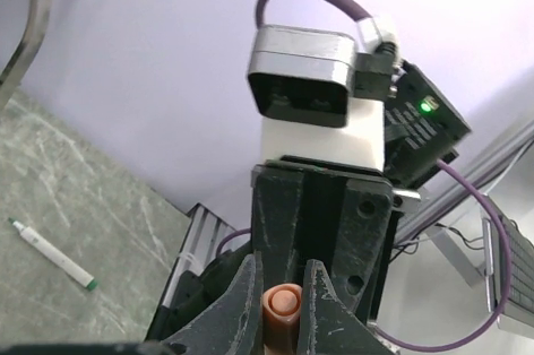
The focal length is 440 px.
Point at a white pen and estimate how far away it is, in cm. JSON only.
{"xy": [29, 234], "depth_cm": 46.6}
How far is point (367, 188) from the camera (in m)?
0.19
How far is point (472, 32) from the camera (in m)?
0.69
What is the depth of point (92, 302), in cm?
47.7
